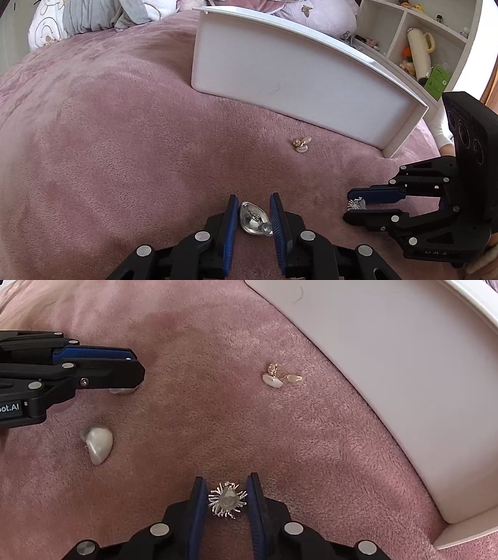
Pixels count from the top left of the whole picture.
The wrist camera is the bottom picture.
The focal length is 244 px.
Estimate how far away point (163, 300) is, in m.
0.191
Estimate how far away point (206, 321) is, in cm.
18.3
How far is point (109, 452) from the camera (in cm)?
12.6
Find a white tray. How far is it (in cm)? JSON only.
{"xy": [405, 324], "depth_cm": 8.3}
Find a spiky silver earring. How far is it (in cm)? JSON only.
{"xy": [227, 500], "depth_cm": 10.9}
